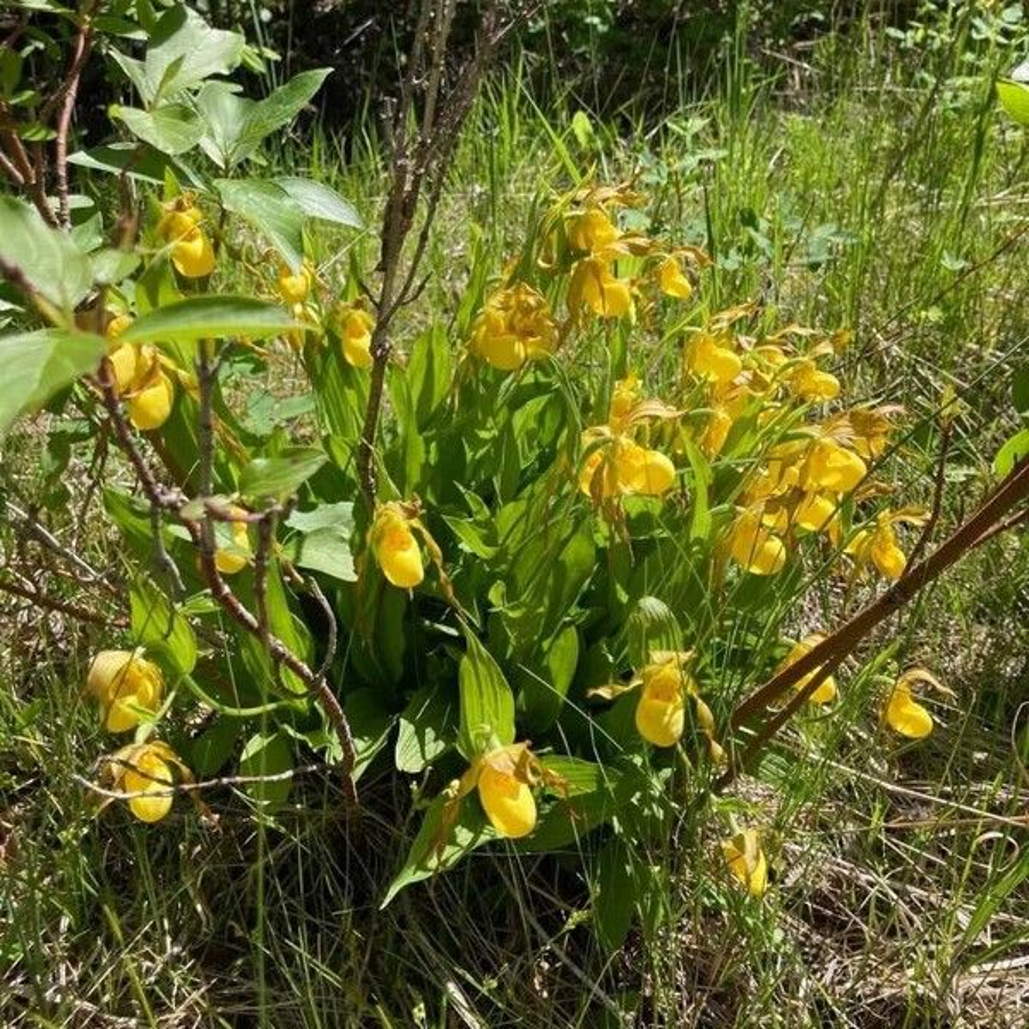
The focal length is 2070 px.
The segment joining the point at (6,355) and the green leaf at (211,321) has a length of 7.9 centimeters.
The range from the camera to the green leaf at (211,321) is 79.2 centimeters.
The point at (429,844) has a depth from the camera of 118.1 centimeters.
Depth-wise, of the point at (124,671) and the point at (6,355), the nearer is the point at (6,355).
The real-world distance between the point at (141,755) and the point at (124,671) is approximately 4.7 centimeters.
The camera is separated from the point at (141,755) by 114.5 centimeters.
